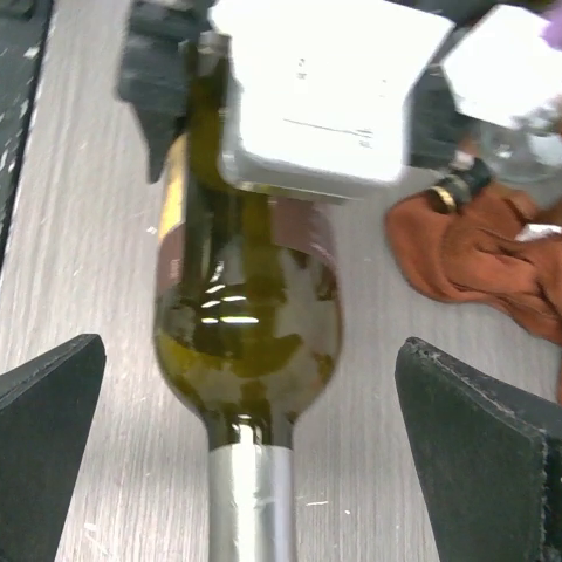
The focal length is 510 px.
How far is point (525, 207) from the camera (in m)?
0.429
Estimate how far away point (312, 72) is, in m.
0.113
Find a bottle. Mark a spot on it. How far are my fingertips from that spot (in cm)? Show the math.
Where the fingertips would meet: at (244, 348), depth ~ 14.9 cm
Bottle: at (248, 321), depth ~ 16.5 cm
Forward = object depth - fingertip depth = 16.5 - 14.9 = 1.6 cm
Right of the fingertips ~ 0.1 cm
Down from the fingertips ~ -0.7 cm
Distance = sqrt(forward**2 + right**2 + down**2) = sqrt(1.6**2 + 0.1**2 + (-0.7)**2) = 1.7 cm
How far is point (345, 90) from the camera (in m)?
0.114
